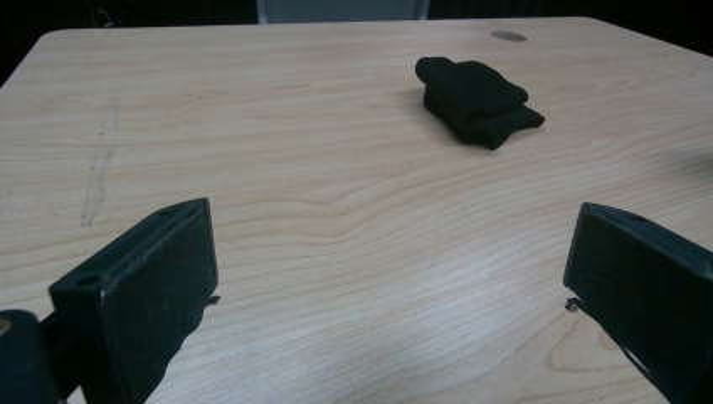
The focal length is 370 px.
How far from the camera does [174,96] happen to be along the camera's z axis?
0.967 ft

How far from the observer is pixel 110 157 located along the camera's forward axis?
22.6 cm

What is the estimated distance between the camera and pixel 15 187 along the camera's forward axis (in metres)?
0.198

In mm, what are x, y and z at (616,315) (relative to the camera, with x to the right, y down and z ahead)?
(56, 24, 78)

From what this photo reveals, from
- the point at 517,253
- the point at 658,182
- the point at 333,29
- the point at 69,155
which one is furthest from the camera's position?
the point at 333,29

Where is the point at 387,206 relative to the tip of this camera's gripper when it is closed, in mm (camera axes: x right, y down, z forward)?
(8, -5, 96)

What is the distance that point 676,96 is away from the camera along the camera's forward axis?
37.6 centimetres

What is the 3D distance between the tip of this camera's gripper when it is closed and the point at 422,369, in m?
0.063

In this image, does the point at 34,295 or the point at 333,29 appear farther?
the point at 333,29

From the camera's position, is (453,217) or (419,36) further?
(419,36)

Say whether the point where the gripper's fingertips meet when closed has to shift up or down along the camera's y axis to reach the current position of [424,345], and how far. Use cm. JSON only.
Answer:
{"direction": "down", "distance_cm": 5.0}

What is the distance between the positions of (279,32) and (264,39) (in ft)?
0.117

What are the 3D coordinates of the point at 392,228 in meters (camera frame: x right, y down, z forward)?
(0.019, 0.014, 0.196)

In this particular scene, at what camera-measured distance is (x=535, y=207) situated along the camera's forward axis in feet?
0.712

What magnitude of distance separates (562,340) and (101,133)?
0.966 ft

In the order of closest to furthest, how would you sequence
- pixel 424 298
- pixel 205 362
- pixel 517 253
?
pixel 205 362
pixel 424 298
pixel 517 253

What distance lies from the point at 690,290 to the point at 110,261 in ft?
0.324

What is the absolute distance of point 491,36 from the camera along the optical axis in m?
0.500

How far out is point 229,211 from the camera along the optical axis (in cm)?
19.7

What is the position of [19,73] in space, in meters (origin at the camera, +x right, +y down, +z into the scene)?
(-0.284, -0.109, 0.306)

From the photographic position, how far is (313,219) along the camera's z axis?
0.643ft

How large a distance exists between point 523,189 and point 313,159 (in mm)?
136

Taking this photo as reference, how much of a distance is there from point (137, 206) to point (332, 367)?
13.7cm

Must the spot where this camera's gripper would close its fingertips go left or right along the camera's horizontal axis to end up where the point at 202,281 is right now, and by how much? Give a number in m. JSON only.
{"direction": "left", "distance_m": 0.045}

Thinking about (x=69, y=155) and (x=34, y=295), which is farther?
(x=69, y=155)

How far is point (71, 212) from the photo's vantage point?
0.187m

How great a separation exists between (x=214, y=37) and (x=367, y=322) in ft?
1.279
